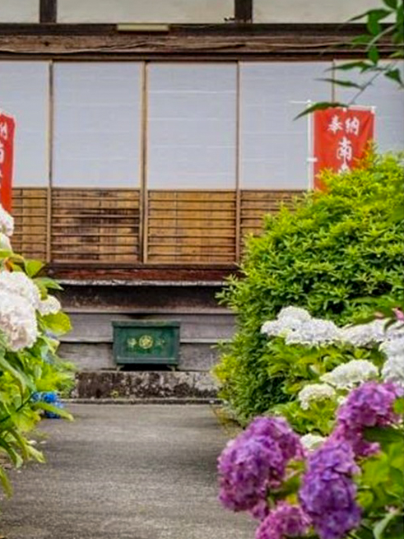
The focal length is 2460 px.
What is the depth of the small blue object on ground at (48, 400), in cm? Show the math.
Endpoints: (32, 400), (61, 400)
Real size ≈ 20.7 cm
Apparent size = 61 - 32 = 29 px
Distance = focal length · real size / apparent size = 2460 · 20.7 / 29 = 1755.9 cm
